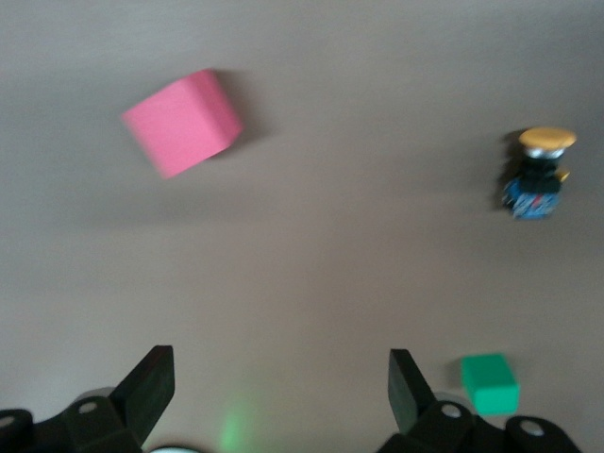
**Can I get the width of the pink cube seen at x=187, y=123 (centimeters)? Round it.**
8 centimeters

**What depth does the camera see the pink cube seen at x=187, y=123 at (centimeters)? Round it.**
28 centimeters

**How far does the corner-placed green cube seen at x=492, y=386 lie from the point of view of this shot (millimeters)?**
426 millimeters

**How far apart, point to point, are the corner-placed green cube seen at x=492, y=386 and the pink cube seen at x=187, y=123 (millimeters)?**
434 millimeters

